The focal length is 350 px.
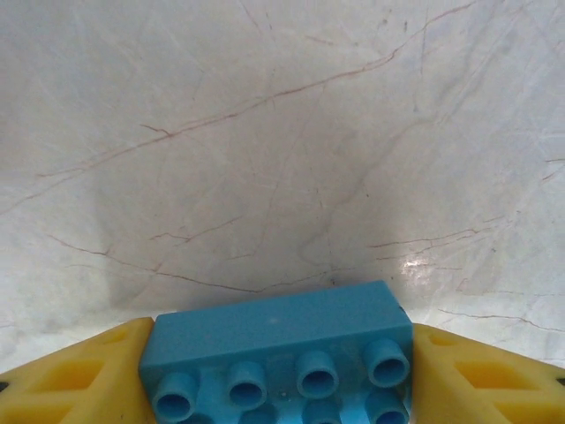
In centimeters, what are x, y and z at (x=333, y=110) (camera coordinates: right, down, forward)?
(1.4, -2.6, 9.0)

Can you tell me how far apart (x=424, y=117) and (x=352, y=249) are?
41mm

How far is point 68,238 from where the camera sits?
98 mm

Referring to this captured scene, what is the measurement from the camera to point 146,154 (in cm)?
9.1

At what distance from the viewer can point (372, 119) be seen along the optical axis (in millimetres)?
90

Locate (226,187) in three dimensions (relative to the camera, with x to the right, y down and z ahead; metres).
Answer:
(-0.014, -0.007, 0.095)

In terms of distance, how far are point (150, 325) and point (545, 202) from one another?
0.115 m

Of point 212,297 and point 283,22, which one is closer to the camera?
point 283,22

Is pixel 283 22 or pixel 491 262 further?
pixel 491 262

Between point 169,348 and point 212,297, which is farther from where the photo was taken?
point 212,297

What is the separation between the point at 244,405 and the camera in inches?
3.16

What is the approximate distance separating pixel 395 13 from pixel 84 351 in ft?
0.347

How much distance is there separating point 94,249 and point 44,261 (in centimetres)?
1.6

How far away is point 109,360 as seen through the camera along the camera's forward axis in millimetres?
71

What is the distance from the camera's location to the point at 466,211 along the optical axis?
0.099 metres

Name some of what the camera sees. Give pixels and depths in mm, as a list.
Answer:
- long blue lego [278,353]: 81 mm

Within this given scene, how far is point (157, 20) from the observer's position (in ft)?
0.270

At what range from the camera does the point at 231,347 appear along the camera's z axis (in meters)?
0.082
